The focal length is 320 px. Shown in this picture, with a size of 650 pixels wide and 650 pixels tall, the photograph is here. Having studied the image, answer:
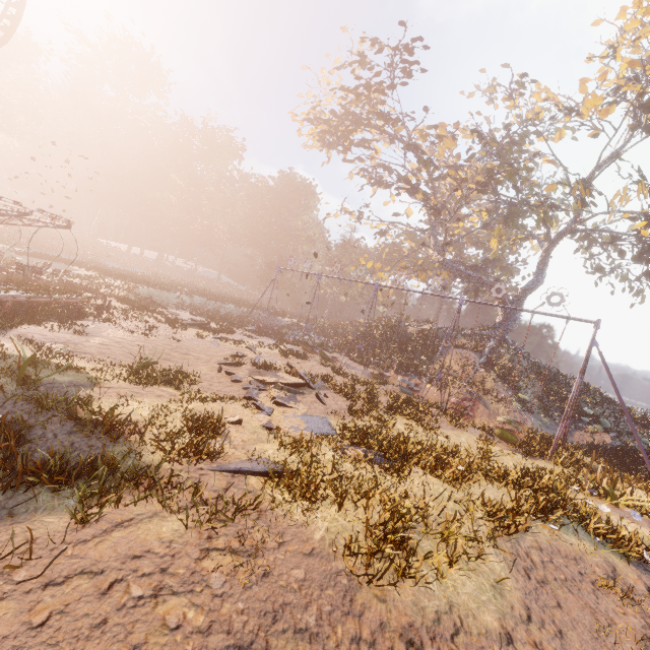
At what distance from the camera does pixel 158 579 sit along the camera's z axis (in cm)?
361

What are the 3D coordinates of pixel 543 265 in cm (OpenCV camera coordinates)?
(2023, -549, 3005)

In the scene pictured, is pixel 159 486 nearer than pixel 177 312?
Yes

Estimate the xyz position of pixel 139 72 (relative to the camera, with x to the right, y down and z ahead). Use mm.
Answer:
(-35146, -47856, 61625)

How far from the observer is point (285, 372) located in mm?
15680

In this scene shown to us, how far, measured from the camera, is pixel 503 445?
14922mm

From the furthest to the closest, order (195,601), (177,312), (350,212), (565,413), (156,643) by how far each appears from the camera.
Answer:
(350,212) > (177,312) > (565,413) > (195,601) > (156,643)

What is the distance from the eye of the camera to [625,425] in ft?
75.8

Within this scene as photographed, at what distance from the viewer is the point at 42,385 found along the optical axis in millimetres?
6906

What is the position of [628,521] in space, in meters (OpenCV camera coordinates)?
(7.36, 4.77, 7.89)

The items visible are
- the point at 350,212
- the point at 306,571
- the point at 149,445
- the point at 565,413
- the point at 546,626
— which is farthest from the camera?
the point at 350,212

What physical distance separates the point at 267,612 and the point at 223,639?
0.52 m

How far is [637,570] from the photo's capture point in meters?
6.29

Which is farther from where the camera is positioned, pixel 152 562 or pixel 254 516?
pixel 254 516

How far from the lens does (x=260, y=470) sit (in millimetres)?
6133

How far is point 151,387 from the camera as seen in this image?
9273mm

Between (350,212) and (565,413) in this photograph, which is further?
(350,212)

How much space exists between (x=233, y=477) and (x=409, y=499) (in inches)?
131

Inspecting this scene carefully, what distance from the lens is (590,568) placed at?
600 cm

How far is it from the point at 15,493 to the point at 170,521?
198cm

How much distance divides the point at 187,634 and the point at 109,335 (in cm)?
1196

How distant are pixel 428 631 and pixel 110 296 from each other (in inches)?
994

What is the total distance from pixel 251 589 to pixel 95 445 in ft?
12.5
